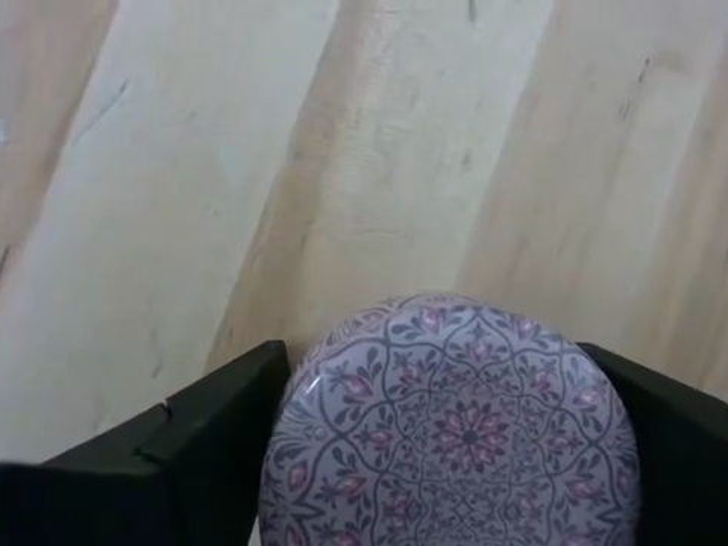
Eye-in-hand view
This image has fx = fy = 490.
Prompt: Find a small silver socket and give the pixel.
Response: I can't see the small silver socket here.

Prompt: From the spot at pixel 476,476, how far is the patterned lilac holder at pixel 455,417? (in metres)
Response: 0.010 m

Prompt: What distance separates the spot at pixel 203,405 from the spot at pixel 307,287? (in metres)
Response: 0.037 m

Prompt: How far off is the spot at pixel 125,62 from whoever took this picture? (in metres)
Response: 0.101 m

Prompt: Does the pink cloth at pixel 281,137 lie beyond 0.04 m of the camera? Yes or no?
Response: This photo doesn't show any pink cloth.

